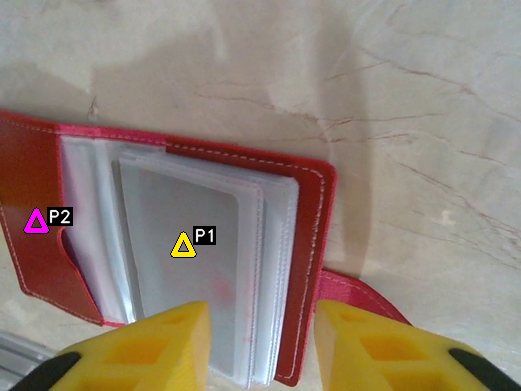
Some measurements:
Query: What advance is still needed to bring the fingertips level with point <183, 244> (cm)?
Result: 2.8 cm
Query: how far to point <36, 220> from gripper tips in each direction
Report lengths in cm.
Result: left: 9.6 cm, up: 0.4 cm, forward: 4.9 cm
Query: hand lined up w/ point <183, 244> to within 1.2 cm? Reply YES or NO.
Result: NO
